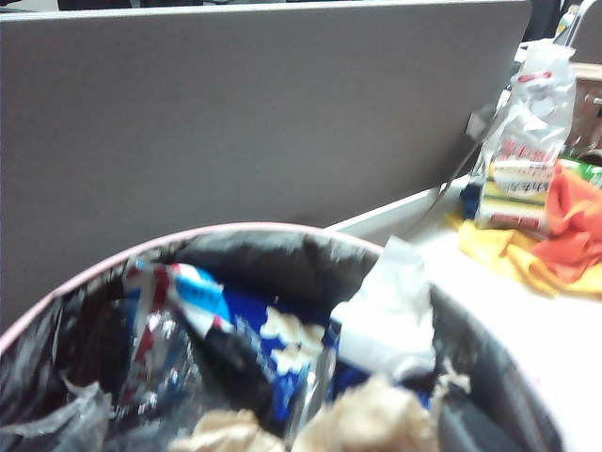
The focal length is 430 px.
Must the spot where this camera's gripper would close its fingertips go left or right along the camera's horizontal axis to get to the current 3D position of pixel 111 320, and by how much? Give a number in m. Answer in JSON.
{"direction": "left", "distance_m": 0.094}

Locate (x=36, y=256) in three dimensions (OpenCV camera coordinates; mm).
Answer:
(-266, 29, 419)

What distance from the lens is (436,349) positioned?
0.758ft

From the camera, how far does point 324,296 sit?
265 millimetres

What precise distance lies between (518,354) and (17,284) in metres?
0.444

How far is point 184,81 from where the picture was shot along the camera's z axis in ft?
1.363

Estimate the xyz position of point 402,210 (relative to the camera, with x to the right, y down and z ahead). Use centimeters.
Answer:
(16.9, -3.0, 77.4)

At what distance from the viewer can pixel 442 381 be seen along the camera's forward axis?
0.707ft

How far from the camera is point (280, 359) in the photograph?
9.49 inches

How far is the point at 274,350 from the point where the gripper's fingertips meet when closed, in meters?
0.153

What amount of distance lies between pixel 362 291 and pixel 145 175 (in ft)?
0.959

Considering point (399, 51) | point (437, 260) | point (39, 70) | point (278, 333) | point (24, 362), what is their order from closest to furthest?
point (24, 362)
point (278, 333)
point (39, 70)
point (399, 51)
point (437, 260)

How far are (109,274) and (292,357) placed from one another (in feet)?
0.362

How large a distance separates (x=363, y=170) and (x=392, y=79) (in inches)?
5.48

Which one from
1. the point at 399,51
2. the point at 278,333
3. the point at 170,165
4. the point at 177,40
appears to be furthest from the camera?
the point at 399,51

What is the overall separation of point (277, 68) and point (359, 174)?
0.242 meters

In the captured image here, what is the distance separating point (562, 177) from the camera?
26.30 inches

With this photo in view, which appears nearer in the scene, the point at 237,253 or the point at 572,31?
the point at 237,253

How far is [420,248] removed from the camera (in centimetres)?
70.0

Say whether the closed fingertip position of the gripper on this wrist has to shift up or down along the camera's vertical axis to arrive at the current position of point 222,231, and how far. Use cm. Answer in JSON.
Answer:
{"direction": "up", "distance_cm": 3.5}

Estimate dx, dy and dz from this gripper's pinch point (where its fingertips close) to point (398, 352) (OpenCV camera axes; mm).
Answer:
(52, 23, 112)

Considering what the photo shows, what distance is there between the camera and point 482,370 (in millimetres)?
212

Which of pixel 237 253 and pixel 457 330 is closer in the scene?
pixel 457 330

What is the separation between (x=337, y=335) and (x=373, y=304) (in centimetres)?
4.0

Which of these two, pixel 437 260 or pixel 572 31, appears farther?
pixel 572 31

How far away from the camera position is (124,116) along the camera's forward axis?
15.66 inches

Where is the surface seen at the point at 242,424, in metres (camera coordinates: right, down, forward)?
(-0.023, 0.069, 0.150)
